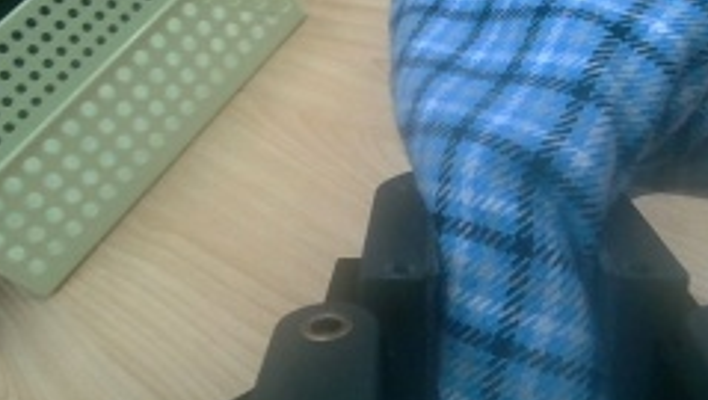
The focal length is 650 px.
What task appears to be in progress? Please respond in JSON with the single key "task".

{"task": "gripping and moving a piece of fabric"}

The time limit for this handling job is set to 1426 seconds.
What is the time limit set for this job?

The time limit for this job is 1426 seconds.

Which of these is closer to the viewer: pixel (72, 4) or pixel (282, 202)?

pixel (282, 202)

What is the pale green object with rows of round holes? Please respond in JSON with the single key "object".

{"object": "perforated basket"}

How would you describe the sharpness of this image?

Soft and slightly blurry.

Give me the range from the camera to the cloth seen at (582, 84). Answer in centimeters.

8.1 centimetres

From the viewpoint of this shot, is pixel (173, 259) under 30 centimetres away? Answer yes or no.

no

Tell me the distance from the viewpoint to pixel (528, 202). Answer in centimeters.

7.9 centimetres

